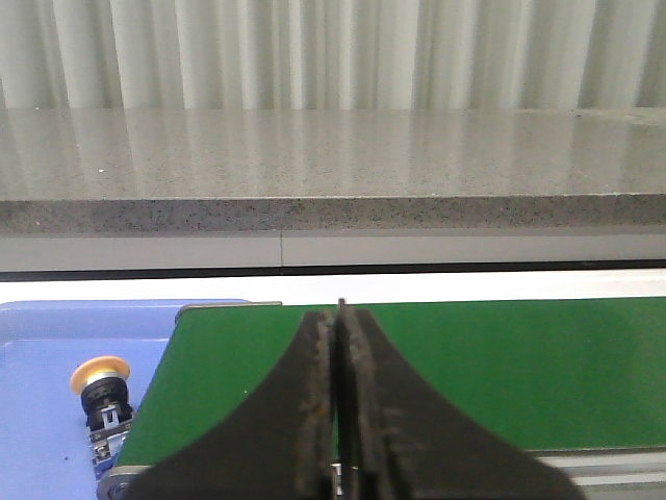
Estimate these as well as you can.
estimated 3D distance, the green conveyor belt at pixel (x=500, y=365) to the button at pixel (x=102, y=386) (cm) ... 26.3
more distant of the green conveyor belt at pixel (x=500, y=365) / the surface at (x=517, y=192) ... surface at (x=517, y=192)
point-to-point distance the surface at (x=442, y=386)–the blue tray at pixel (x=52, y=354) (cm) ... 33.6
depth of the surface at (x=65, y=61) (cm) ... 100.0
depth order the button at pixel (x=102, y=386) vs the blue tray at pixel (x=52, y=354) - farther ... blue tray
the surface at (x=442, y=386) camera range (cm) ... 30.8
